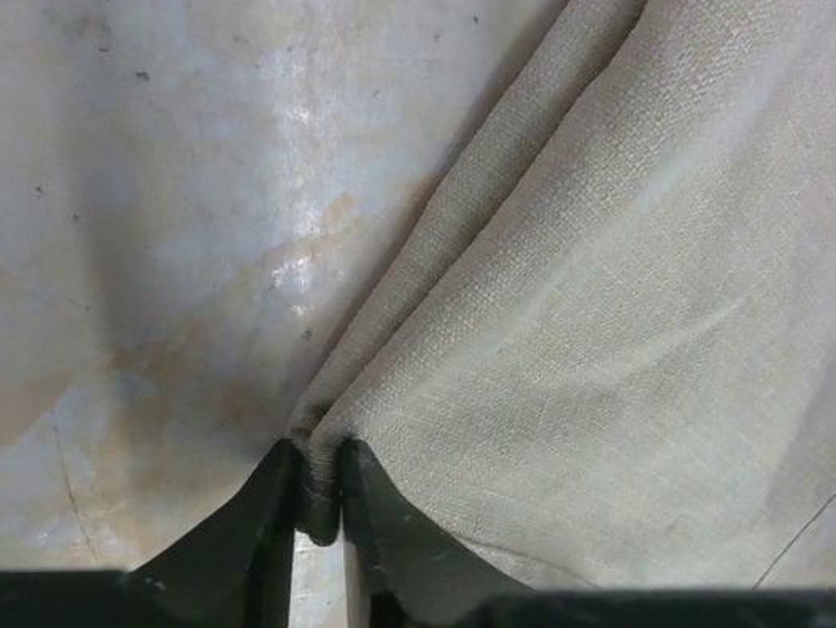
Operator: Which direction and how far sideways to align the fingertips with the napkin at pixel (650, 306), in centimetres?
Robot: right 8.5cm
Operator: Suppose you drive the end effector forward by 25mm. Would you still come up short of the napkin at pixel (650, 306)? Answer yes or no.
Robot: yes
